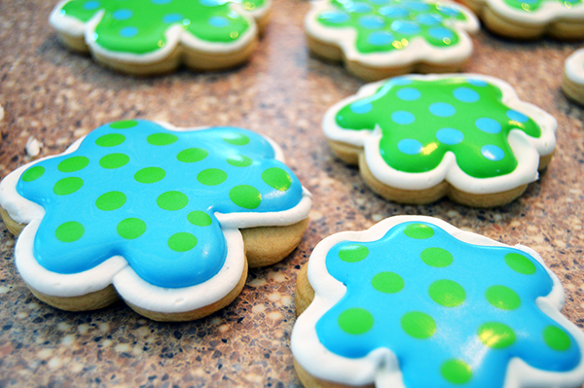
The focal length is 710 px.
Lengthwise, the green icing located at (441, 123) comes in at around 72 mm.
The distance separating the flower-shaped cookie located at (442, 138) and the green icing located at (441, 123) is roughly 7 mm.
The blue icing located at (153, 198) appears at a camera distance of 221 mm.
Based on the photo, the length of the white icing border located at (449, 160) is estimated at 78 mm.
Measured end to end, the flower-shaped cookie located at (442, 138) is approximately 81 mm.
